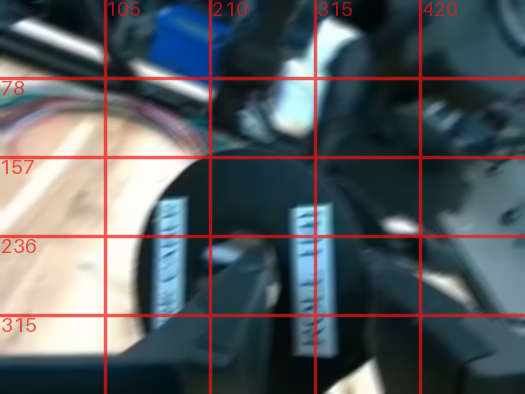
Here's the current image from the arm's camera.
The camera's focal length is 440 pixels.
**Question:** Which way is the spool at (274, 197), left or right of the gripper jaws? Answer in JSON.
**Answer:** {"result": "left"}

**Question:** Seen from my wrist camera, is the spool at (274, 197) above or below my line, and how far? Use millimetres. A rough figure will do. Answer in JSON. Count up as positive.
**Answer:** {"up_mm": 16}

